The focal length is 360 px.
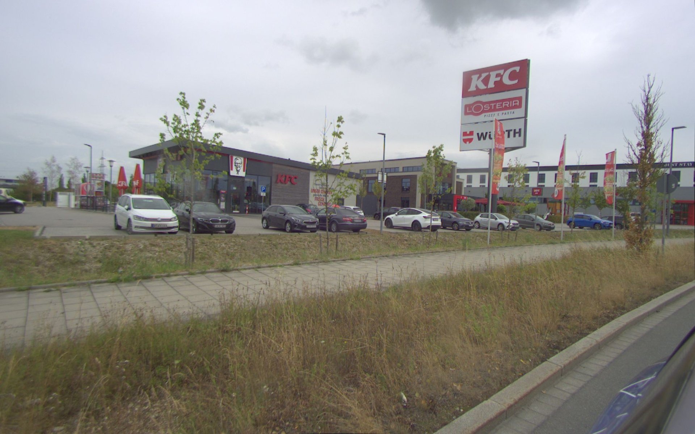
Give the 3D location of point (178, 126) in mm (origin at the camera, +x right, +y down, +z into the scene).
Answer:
(-4845, -2462, 10571)

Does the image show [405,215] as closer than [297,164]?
Yes

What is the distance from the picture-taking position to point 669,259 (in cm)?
939

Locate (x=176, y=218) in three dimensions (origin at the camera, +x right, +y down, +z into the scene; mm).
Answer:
(-7064, 242, 15229)

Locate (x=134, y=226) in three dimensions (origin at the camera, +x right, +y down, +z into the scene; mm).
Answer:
(-8209, 511, 14178)

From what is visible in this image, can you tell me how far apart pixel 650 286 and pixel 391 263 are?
5.13 meters

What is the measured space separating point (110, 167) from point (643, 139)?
3322cm

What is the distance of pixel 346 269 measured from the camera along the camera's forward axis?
7886 mm

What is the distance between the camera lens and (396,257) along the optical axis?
9821mm

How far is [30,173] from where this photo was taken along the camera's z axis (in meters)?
65.8

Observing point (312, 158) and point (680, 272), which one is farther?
point (312, 158)

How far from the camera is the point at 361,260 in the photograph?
9.03 metres

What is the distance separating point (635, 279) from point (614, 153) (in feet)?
85.0

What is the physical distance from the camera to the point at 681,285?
724cm

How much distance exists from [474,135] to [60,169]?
77723 millimetres

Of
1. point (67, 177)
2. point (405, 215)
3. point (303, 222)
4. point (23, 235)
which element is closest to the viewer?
point (23, 235)

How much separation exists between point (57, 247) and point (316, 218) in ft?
36.2

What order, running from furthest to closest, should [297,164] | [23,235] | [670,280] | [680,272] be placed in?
[297,164], [23,235], [680,272], [670,280]

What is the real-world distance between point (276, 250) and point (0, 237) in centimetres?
899

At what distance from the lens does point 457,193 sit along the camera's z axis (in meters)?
55.0

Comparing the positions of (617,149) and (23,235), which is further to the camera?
(617,149)

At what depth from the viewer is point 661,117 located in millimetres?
10197

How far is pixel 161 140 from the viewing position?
34.3 ft
